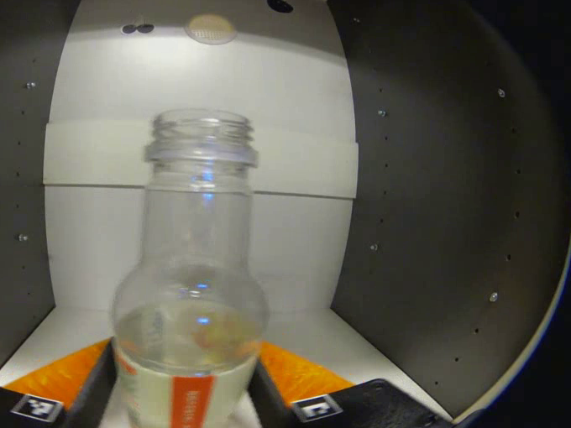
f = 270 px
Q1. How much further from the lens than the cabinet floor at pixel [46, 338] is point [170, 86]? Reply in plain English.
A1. About 0.079 m.

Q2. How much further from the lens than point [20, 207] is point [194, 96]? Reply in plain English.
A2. About 0.097 m.

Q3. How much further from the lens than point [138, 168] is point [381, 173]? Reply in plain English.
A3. About 0.059 m.

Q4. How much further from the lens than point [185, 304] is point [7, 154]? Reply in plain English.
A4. About 0.040 m.

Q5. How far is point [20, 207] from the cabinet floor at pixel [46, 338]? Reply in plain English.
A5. That's roughly 0.150 m.

